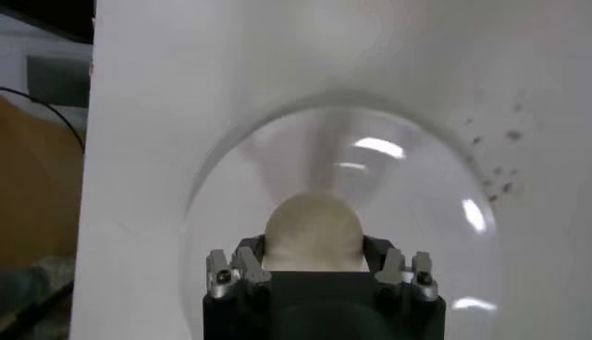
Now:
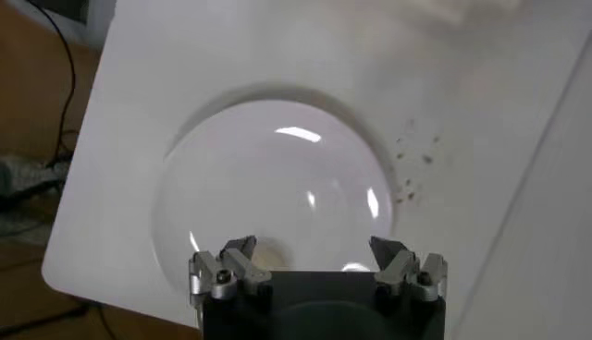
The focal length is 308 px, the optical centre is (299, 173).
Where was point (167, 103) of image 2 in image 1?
[177, 152]
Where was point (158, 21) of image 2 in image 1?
[146, 61]
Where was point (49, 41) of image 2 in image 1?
[64, 135]
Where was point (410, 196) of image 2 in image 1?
[505, 188]
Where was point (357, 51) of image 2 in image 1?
[386, 28]
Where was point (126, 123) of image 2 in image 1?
[134, 188]
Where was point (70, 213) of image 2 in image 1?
[91, 315]
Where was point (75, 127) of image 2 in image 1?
hidden
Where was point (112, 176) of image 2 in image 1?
[131, 257]
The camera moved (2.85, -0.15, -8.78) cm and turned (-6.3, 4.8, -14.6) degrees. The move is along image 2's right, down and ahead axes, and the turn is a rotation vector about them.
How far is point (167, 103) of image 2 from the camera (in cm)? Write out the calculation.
In image 1: (177, 152)
Lens distortion: small
With the camera's turn undone = (177, 152) rotated by (6.3, -4.8, 14.6) degrees = (158, 81)
Shift in y = 81 - 103 = -22 px
Pixels from centre = 81 - 173 = -92 px
Depth = (focal length * move down - pixels from centre * move ahead) / shift = (308 * (-0.15) - (-92) * (-8.78)) / (-22) = (-46.2 - 807.76) / (-22) = -853.96 / (-22) = 38.8 cm
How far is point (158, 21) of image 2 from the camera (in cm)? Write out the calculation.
In image 1: (146, 61)
Lens distortion: small
With the camera's turn undone = (146, 61) rotated by (6.3, -4.8, 14.6) degrees = (145, -28)
Shift in y = -28 - 21 = -49 px
Pixels from centre = -28 - 173 = -201 px
Depth = (focal length * move down - pixels from centre * move ahead) / shift = (308 * (-0.15) - (-201) * (-8.78)) / (-49) = (-46.2 - 1764.78) / (-49) = -1810.98 / (-49) = 37.0 cm
